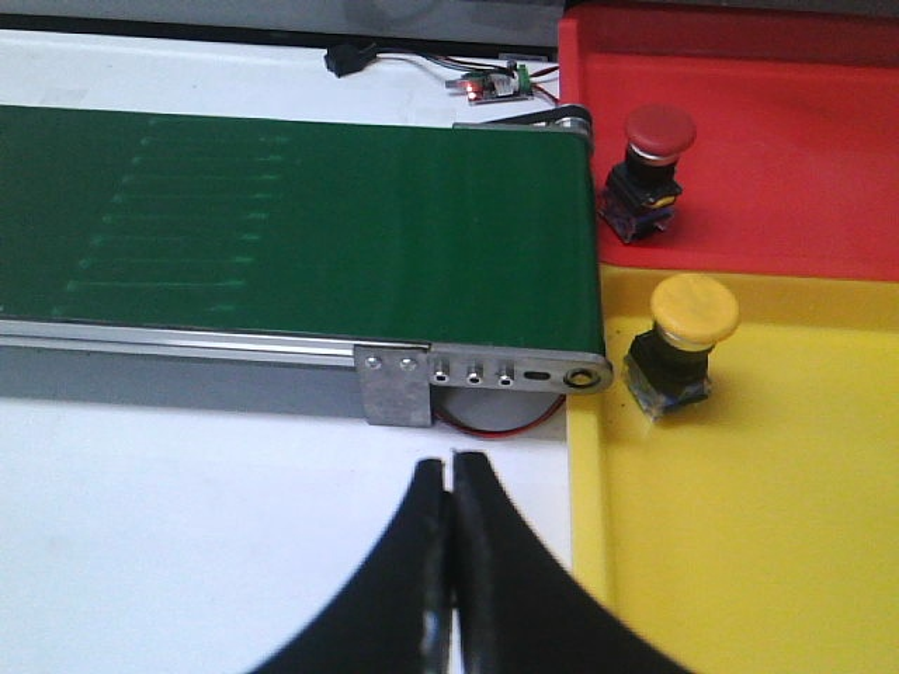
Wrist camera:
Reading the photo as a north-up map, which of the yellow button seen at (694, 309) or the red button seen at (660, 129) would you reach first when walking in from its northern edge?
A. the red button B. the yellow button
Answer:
A
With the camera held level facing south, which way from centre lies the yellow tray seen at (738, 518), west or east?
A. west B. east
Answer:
A
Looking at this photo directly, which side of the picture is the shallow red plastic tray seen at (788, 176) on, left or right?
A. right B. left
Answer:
A
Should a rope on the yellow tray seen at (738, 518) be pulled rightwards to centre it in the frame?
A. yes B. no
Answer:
B
